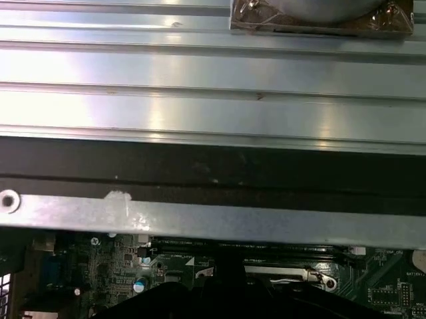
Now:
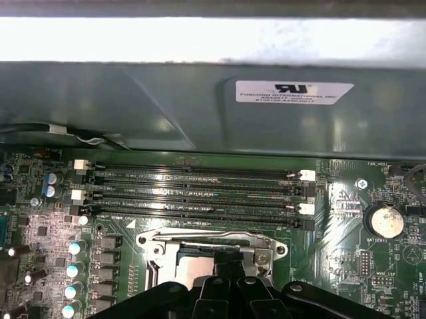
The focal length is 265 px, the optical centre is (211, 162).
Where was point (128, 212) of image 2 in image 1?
[188, 251]
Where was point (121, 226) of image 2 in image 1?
[180, 264]
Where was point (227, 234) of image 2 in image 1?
[283, 270]
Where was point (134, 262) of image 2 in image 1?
hidden
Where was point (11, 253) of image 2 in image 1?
[77, 293]
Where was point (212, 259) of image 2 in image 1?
hidden
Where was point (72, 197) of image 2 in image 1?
[140, 240]
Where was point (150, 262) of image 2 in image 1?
hidden
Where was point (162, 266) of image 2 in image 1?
hidden
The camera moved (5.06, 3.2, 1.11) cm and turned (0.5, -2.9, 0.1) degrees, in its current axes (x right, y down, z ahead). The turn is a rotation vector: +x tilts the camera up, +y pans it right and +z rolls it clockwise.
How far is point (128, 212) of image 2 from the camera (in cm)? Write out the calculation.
In image 1: (188, 251)
Lens distortion: small
Without the rotation = (188, 251) rotated by (-0.5, 2.9, -0.1) degrees = (202, 253)
Parallax in x = 202 - 128 = 74 px
Pixels from centre = 202 - 211 = -9 px
Depth = (focal length * move right - pixels from centre * move ahead) / parallax = (265 * 5.06 - (-9) * 1.11) / 74 = (1340.9 - (-9.99)) / 74 = 1350.89 / 74 = 18.3 cm
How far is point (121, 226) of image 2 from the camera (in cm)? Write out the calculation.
In image 1: (180, 264)
Lens distortion: small
Without the rotation = (180, 264) rotated by (-0.5, 2.9, -0.1) degrees = (194, 266)
Parallax in x = 194 - 121 = 73 px
Pixels from centre = 194 - 211 = -17 px
Depth = (focal length * move right - pixels from centre * move ahead) / parallax = (265 * 5.06 - (-17) * 1.11) / 73 = (1340.9 - (-18.87)) / 73 = 1359.77 / 73 = 18.6 cm
